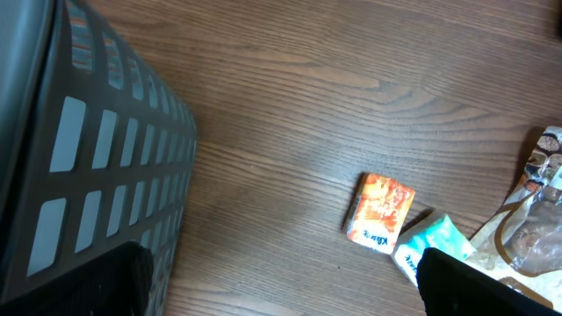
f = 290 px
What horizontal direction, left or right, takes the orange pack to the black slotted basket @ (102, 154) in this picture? left
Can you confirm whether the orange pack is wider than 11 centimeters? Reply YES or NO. NO
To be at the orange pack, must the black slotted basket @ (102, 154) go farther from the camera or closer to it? farther
